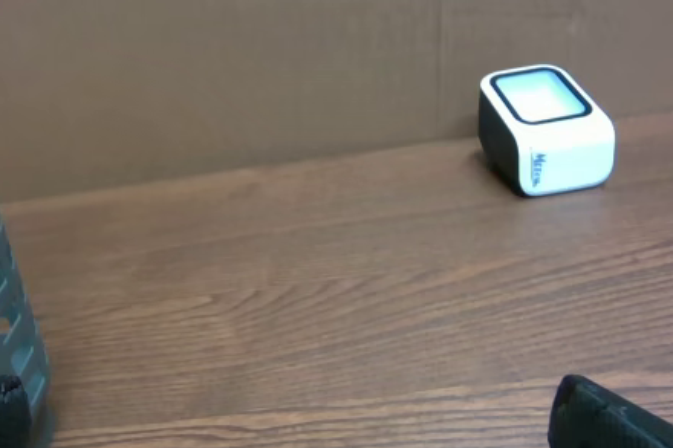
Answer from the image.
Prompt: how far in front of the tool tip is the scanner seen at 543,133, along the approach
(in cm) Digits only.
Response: 36.2

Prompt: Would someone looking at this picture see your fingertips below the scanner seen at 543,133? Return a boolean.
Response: True

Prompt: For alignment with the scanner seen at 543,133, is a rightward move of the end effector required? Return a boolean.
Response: True

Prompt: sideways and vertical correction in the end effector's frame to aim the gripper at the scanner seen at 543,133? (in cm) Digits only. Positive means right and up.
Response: [23.4, -4.6]

